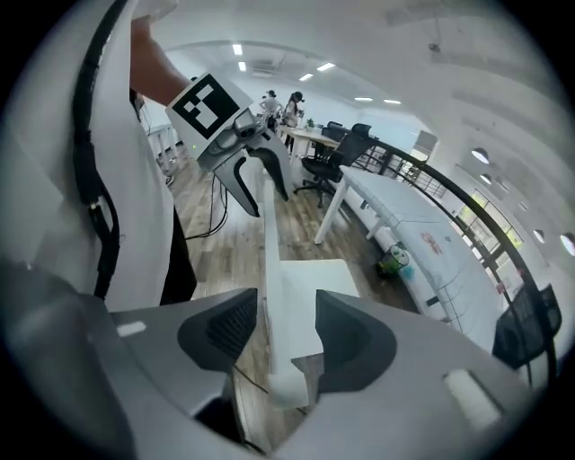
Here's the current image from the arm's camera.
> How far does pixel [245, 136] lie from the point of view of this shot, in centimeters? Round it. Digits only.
16
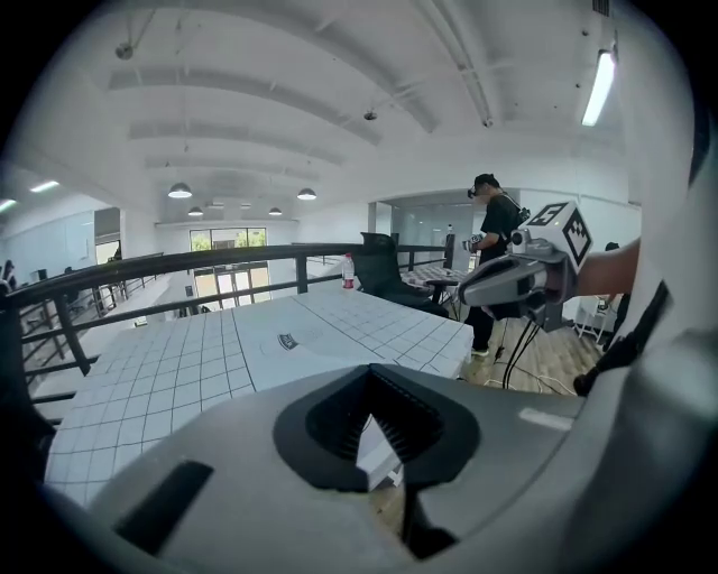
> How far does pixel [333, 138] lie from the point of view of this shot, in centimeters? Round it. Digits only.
329
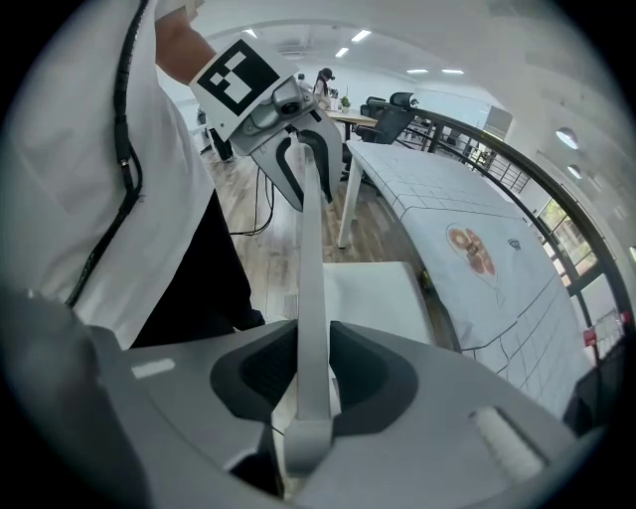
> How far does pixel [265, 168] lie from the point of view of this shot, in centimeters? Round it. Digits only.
16
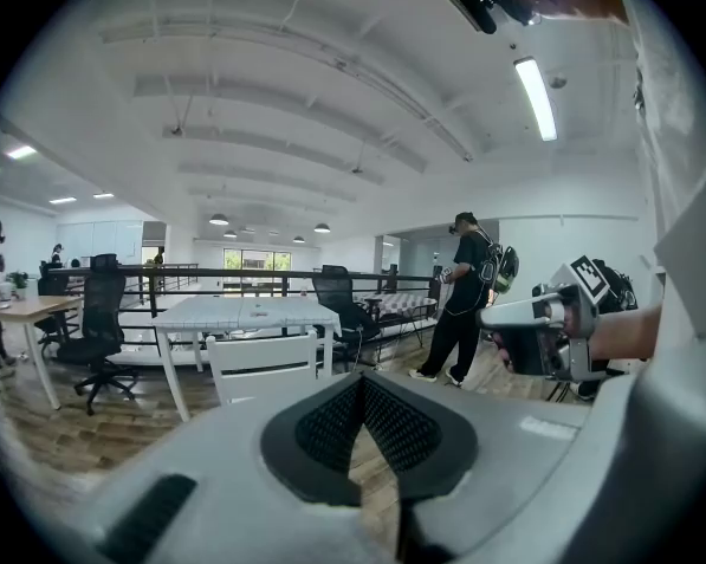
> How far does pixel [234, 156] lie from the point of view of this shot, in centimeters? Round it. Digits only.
336
